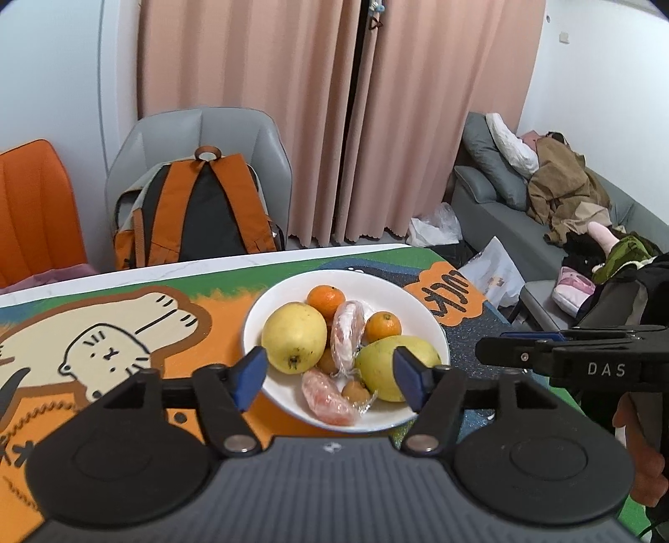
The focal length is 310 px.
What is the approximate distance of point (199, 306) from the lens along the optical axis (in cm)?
35.7

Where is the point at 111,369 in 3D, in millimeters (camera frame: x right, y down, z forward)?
(-235, 97, 262)

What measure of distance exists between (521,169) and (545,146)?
1.047 feet

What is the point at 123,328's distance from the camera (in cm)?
30.7

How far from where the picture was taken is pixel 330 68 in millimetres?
1197

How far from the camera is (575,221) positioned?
1410mm

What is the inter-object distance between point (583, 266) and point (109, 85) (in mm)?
2046

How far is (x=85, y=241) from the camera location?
783 millimetres

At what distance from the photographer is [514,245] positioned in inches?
60.36

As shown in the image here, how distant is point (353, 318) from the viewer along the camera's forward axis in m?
0.298

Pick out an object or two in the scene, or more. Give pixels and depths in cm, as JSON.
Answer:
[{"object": "colourful cartoon mat", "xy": [105, 334], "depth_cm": 29.3}, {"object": "round white ceramic plate", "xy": [422, 311], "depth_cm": 34.6}, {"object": "desk", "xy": [126, 274], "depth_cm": 38.0}]

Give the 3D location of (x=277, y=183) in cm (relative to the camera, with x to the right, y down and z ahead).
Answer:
(-12.6, -22.1, 69.7)

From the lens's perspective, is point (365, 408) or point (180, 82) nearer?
point (365, 408)

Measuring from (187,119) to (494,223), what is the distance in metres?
1.663

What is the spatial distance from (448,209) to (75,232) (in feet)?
6.680

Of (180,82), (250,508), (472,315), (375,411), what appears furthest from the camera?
(180,82)

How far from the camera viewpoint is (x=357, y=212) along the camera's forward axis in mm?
1794

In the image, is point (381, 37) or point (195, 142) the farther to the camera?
point (381, 37)
